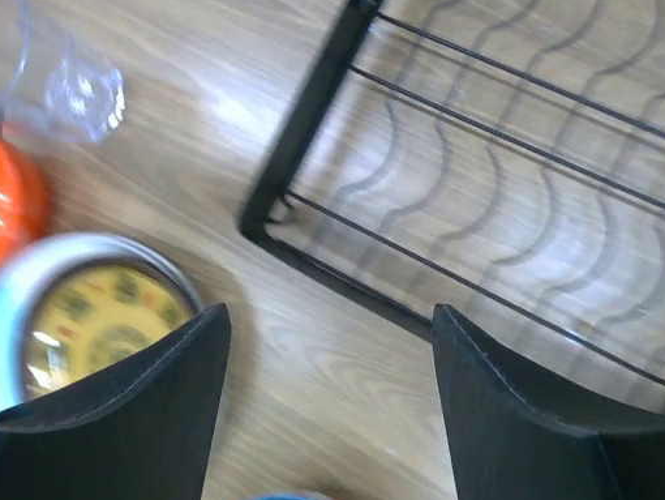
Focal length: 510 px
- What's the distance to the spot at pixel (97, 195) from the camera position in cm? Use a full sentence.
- The distance from the camera to the spot at pixel (97, 195) is 41 cm.
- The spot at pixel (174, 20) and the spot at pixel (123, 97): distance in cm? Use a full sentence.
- The straight-line distance between the spot at pixel (174, 20) and the spot at pixel (123, 97) is 7 cm.
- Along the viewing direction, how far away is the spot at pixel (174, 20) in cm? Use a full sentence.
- In camera coordinates, the spot at pixel (174, 20) has a depth of 39 cm.
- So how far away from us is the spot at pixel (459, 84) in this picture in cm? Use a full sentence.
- Measured from the camera, the spot at pixel (459, 84) is 33 cm away.
